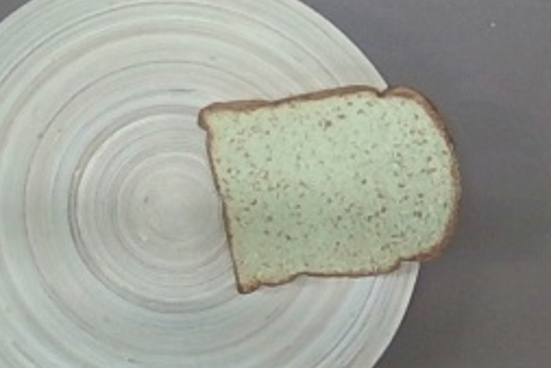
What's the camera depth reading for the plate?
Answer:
0.521 meters
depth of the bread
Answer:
0.483 meters
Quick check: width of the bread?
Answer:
0.139 meters
